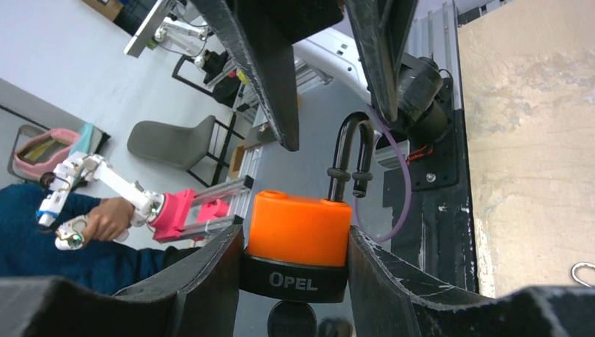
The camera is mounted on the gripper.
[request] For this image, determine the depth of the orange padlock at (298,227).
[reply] 5.1 in, roughly.
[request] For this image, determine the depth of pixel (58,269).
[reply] 32.6 in, roughly.
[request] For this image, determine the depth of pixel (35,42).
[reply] 84.9 in, roughly.
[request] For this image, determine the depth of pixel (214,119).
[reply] 97.2 in, roughly.
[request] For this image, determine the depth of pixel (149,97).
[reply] 101.5 in, roughly.
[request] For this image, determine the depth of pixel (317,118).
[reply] 29.7 in, roughly.
